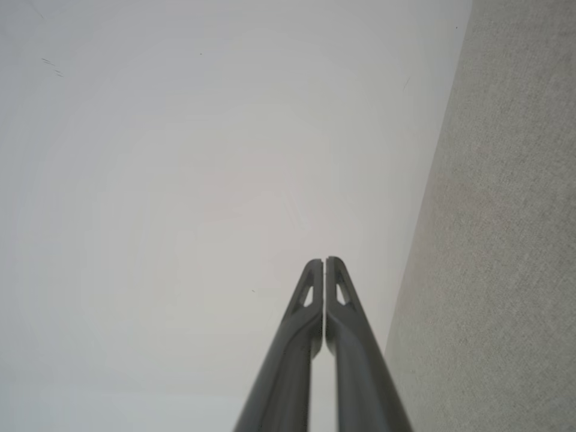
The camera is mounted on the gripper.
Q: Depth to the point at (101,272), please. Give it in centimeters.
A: approx. 65.5 centimeters
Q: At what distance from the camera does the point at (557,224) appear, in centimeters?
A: approx. 15.1 centimeters
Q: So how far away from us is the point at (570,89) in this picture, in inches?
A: approx. 5.8 inches
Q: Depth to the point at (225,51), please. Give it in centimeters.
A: approx. 46.9 centimeters
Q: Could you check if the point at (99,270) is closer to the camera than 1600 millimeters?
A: yes
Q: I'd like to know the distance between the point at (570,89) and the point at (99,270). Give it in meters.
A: approx. 0.768 meters
